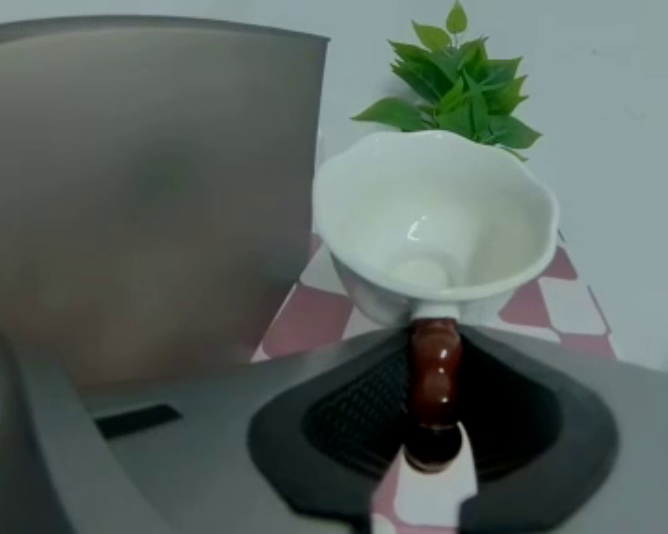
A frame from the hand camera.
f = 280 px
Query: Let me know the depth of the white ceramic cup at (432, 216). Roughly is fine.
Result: It's 14 centimeters away.
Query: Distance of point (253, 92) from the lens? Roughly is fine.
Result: The camera is 14 centimeters from point (253, 92).
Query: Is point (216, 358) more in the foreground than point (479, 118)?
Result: yes
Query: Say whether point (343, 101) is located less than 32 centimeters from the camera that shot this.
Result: no
